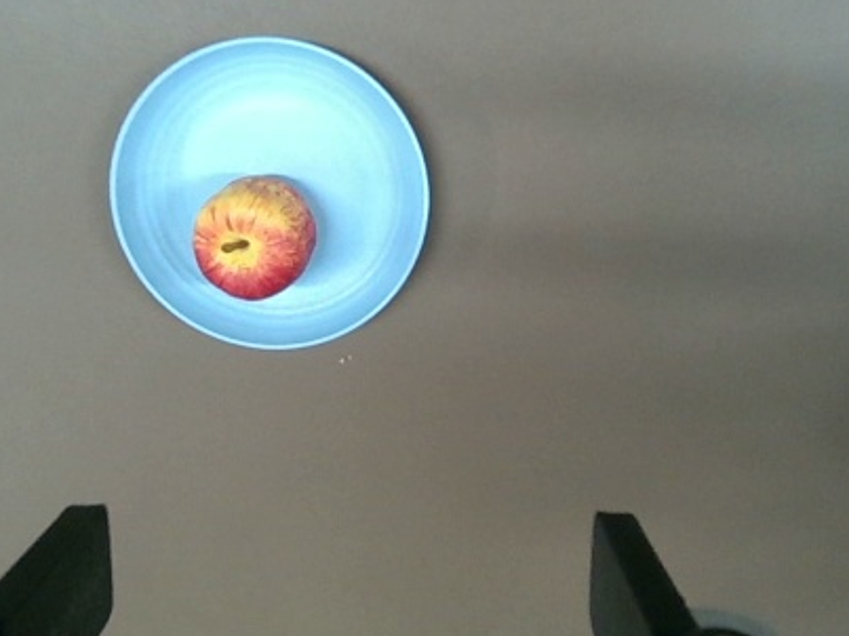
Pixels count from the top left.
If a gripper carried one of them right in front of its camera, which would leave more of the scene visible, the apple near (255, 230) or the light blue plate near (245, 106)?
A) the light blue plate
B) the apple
B
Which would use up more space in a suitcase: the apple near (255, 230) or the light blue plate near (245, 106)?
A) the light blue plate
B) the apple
A
